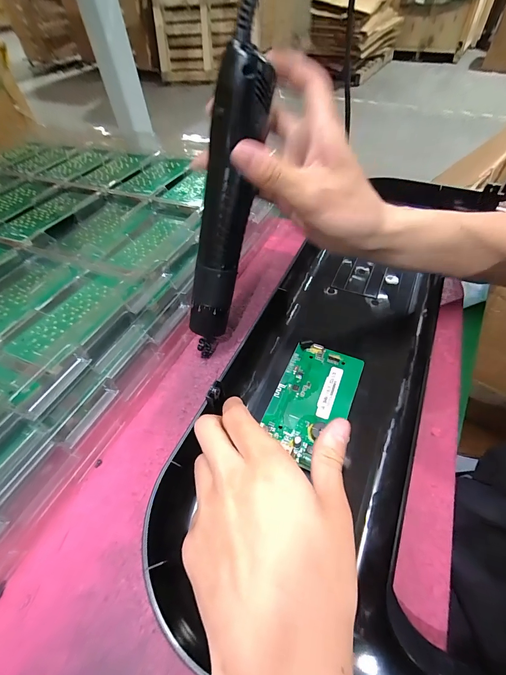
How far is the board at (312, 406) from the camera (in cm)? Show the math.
Edges: (353, 357), (299, 467)
Real size parallel to the image plane ≈ 10.0 cm
Apparent size = √((353 - 299)² + (467 - 357)²) = 123 px
Focal length ≈ 320 px
Distance = focal length · real size / apparent size = 320 · 10.0 / 123 = 26.0 cm
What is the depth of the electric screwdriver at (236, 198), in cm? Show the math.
Edges: (251, 45), (202, 355)
Real size parallel to the image plane ≈ 23.5 cm
Apparent size = √((251 - 202)² + (355 - 45)²) = 314 px
Distance = focal length · real size / apparent size = 320 · 23.5 / 314 = 23.9 cm
